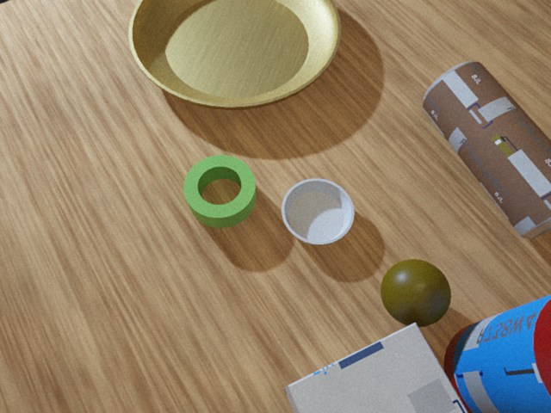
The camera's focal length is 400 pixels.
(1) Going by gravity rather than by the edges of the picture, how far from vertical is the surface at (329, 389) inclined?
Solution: 90 degrees
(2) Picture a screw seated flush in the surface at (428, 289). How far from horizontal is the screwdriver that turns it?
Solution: 81 degrees
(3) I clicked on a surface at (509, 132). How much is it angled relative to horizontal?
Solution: 20 degrees
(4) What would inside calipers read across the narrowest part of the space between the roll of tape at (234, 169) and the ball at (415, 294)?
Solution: 105 millimeters
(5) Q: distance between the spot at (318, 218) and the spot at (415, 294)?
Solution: 92 millimeters
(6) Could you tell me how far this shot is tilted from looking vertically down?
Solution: 25 degrees
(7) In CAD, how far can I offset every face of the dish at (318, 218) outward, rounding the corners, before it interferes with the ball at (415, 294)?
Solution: 38 millimeters
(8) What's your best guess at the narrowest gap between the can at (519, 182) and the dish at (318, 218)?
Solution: 93 millimeters
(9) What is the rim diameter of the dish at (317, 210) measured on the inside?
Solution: 49 millimeters
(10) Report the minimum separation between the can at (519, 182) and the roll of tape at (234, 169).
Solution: 150 millimeters
